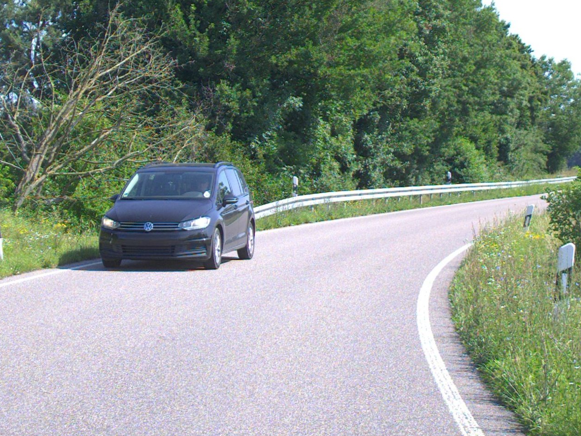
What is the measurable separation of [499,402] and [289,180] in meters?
37.0

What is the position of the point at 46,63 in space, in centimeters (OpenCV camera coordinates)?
(-667, -418, 4284)

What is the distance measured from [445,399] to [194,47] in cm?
3798

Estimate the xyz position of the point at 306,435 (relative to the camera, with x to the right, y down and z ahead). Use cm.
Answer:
(9, 123, 902)

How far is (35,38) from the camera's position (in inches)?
1831

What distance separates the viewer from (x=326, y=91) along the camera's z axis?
2160 inches

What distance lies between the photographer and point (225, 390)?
10.7 m

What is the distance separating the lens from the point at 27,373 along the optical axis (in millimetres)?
11521

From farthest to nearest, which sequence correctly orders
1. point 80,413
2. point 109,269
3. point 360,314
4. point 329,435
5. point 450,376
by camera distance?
point 109,269 > point 360,314 > point 450,376 > point 80,413 > point 329,435

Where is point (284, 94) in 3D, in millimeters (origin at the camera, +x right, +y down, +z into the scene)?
(-167, -3803, 48820)

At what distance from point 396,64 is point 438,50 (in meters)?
11.2

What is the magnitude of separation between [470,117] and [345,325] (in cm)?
5812

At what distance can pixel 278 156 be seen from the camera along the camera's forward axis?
4843cm

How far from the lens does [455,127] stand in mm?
74339

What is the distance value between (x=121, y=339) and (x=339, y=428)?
4.93 m

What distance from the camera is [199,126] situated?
3941 centimetres

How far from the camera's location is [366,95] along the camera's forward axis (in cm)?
5130

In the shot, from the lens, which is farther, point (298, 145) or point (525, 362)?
point (298, 145)

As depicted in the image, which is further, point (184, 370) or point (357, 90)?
point (357, 90)

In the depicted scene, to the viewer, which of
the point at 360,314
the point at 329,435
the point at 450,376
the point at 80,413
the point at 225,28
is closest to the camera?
the point at 329,435

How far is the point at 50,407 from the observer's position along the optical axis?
9844mm

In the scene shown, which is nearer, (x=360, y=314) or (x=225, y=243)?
(x=360, y=314)

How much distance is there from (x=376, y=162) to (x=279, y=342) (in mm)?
47691
